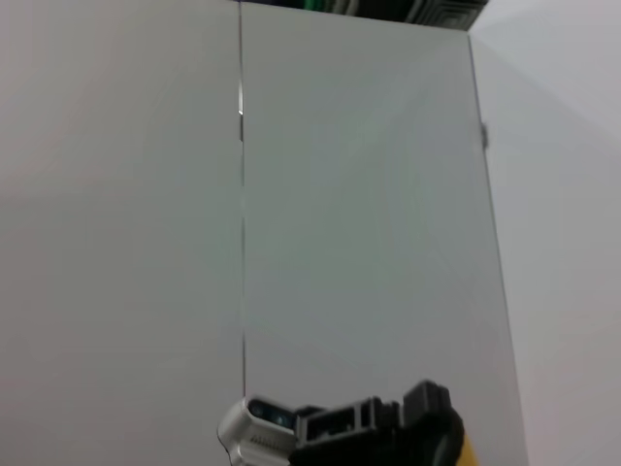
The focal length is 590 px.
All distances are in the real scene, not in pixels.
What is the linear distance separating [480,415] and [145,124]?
600mm

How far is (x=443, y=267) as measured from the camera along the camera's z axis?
0.843m

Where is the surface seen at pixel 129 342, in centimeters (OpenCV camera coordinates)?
(-23.1, 13.2, 72.8)

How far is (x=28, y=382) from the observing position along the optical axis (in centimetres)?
69.4

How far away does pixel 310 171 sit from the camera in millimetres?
841

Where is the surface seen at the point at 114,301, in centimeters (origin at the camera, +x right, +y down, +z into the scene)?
(-25.3, 8.3, 73.7)

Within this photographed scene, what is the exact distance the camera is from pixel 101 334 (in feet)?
2.375

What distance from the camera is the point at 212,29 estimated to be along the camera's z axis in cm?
87.5

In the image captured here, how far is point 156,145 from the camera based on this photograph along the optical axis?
2.641 feet

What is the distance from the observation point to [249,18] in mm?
893

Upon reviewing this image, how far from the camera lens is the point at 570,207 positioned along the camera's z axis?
767mm

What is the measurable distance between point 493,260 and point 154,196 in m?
0.489

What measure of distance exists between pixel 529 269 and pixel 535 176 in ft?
0.430

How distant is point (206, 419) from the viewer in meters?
0.720

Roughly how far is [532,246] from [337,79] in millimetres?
376

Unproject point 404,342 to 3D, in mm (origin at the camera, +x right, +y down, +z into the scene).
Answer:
(118, 146, 798)

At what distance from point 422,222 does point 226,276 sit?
0.966 feet

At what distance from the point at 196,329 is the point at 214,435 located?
130 mm

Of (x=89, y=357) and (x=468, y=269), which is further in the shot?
(x=468, y=269)
